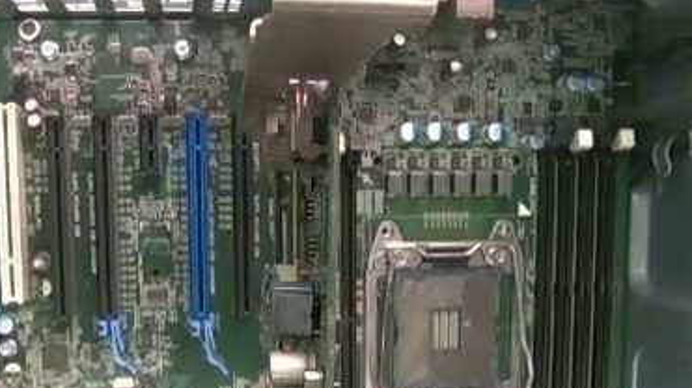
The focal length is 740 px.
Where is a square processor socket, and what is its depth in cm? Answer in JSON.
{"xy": [441, 308], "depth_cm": 34.6}
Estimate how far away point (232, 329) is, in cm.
34.0
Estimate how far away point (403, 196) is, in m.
0.340
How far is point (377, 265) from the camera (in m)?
0.342
